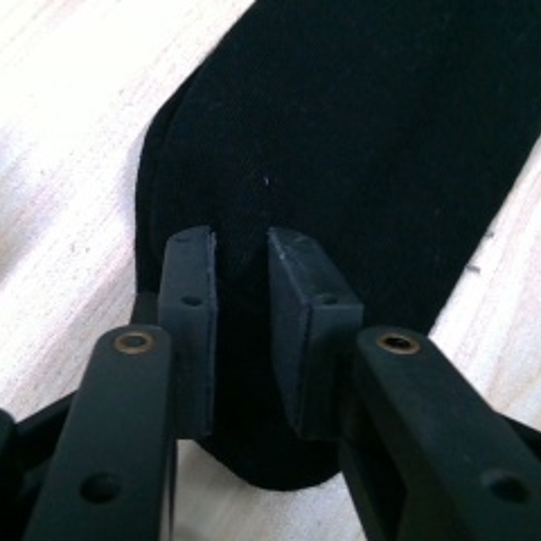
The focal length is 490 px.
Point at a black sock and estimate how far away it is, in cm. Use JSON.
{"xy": [346, 131], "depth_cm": 11.9}
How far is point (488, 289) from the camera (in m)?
0.125
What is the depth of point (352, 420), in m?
0.070
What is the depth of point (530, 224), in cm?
13.1
